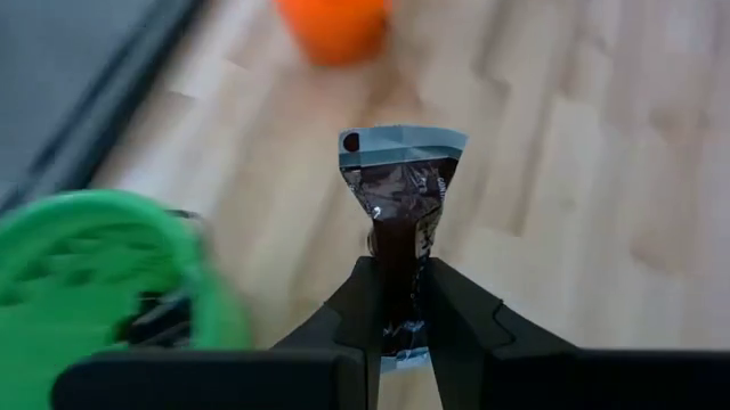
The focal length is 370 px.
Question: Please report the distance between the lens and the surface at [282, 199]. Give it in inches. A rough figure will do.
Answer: 14 in.

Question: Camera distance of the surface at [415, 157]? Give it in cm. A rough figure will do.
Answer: 9 cm.

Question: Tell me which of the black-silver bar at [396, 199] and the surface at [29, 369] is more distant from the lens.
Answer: The surface at [29, 369].

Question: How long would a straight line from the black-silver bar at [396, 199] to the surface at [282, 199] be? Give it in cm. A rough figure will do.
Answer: 27 cm.

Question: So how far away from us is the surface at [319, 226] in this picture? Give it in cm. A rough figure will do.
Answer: 33 cm.

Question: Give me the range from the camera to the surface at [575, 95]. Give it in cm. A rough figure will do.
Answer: 36 cm.

